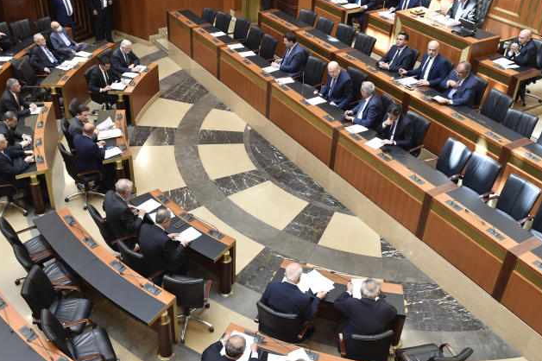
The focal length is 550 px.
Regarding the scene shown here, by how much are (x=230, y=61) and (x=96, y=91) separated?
2636 mm

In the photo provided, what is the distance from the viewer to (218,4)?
14.7m

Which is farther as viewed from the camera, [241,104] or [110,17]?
[110,17]

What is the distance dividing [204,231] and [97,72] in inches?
192

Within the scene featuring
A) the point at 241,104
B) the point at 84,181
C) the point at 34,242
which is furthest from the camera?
the point at 241,104

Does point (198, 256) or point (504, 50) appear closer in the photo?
point (198, 256)

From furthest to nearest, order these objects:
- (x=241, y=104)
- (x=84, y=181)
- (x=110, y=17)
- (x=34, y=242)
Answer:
1. (x=110, y=17)
2. (x=241, y=104)
3. (x=84, y=181)
4. (x=34, y=242)

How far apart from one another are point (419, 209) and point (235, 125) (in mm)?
4416

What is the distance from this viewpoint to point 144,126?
10.4 m

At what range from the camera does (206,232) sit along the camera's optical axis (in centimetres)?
671

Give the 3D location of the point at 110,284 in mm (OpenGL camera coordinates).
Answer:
(-1705, -1105, -5831)

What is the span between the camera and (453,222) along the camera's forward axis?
6.90m

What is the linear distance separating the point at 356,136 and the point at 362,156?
33cm

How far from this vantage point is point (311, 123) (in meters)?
8.90

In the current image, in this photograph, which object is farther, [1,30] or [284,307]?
[1,30]

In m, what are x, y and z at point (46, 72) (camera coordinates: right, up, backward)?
(-4.34, 2.07, -10.34)

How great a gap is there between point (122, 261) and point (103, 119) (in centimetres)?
329

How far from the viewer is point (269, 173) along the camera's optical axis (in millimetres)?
9299

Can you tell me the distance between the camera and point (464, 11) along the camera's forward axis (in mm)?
11797

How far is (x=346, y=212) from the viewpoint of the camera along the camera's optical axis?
27.9ft

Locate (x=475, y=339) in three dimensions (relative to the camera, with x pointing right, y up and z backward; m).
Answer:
(2.32, -1.80, -6.56)

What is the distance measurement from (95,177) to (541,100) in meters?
8.55

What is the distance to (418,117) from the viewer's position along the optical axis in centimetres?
821
